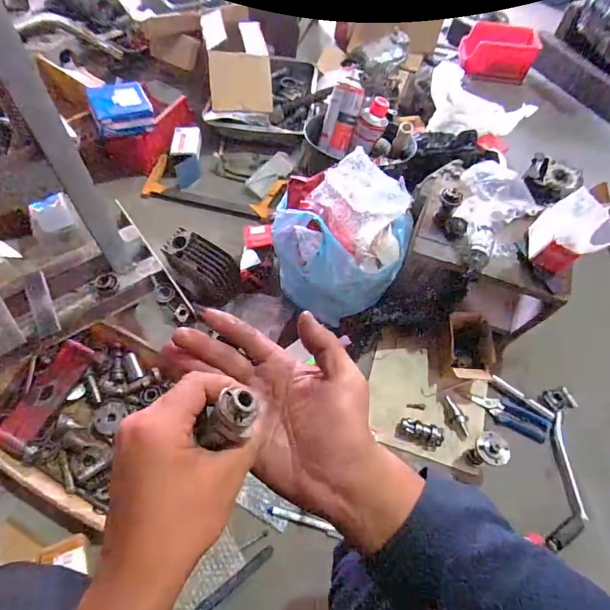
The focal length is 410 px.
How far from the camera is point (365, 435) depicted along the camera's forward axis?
0.28 m

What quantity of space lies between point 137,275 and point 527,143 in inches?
64.40

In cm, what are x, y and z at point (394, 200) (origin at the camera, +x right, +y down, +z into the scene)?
(14.4, -16.7, 65.8)

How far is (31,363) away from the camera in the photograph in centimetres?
76.6

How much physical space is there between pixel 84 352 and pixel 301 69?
1.08m

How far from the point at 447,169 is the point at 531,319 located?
436mm

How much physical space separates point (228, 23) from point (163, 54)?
27.9 centimetres

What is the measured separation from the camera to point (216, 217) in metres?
1.09

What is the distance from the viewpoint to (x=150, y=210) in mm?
1058

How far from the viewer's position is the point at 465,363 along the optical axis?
0.78m

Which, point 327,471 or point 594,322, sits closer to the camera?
point 327,471

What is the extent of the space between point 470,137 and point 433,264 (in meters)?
0.47

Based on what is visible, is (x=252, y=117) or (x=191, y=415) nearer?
(x=191, y=415)

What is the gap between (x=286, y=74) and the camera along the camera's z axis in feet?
4.26

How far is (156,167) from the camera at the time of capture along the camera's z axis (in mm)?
1076

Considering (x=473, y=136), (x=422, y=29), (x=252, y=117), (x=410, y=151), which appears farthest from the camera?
(x=422, y=29)

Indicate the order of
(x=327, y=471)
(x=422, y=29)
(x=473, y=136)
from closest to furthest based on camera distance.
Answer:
(x=327, y=471) < (x=473, y=136) < (x=422, y=29)

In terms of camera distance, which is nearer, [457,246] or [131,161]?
[457,246]

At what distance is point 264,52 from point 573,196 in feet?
3.05

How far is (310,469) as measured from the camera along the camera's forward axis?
0.905ft

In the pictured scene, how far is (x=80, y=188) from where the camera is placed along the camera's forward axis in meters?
0.54

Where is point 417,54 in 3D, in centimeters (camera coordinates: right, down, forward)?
(40.4, -89.9, 147.4)

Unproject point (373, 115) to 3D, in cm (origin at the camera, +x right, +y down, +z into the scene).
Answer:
(15.0, -41.3, 89.4)
